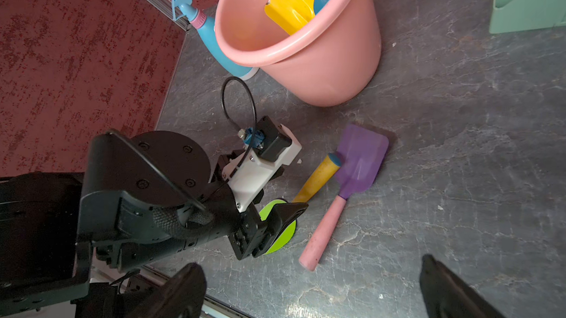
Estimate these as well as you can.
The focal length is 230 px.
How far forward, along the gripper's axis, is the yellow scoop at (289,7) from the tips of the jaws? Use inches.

14.5

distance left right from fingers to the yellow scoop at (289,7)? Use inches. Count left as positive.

1.4

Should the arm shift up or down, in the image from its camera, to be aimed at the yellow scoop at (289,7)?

up

